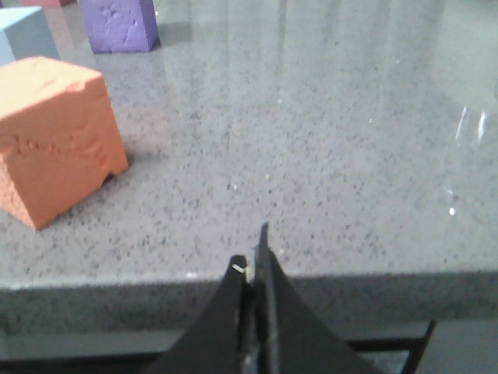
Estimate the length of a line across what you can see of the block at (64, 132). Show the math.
Real size ≈ 8.1 cm
Opposite edges: (64, 62), (64, 211)
Size in pixels = 211 − 62 = 149 px
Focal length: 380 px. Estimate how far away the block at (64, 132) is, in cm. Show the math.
Distance from the camera = focal length × real size ÷ size in pixels = 380 × 8.1 ÷ 149 = 20.7 cm
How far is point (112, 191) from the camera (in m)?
0.22
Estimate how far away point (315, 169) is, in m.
0.23
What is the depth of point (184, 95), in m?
0.31
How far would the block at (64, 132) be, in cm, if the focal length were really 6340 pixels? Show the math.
Distance from the camera = focal length × real size ÷ size in pixels = 6340 × 8.1 ÷ 149 = 344.7 cm
